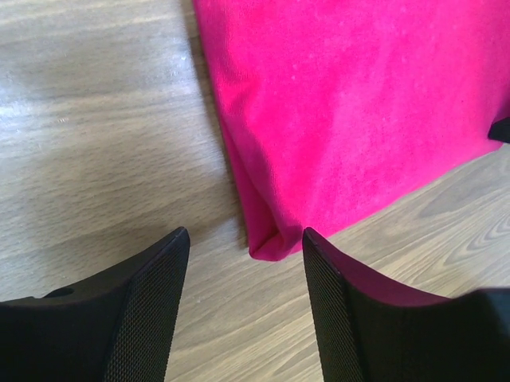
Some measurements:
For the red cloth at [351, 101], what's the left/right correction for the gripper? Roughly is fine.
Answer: 60 mm to the right
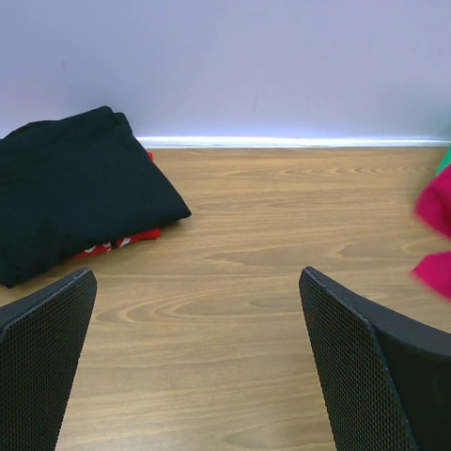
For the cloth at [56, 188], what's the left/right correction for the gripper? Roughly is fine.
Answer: 195 mm to the left
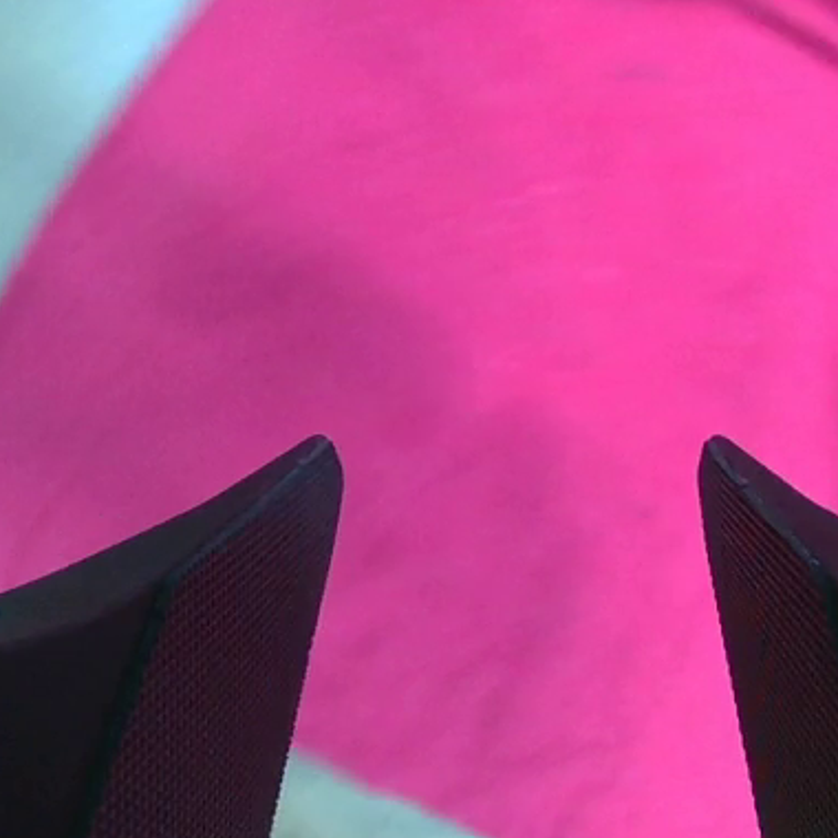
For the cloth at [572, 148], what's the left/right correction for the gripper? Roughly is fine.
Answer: 12 mm to the right
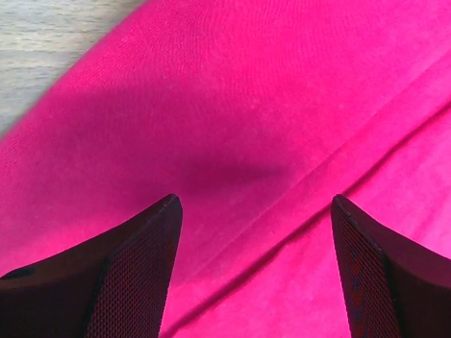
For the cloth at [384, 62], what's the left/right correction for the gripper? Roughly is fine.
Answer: 55 mm to the right
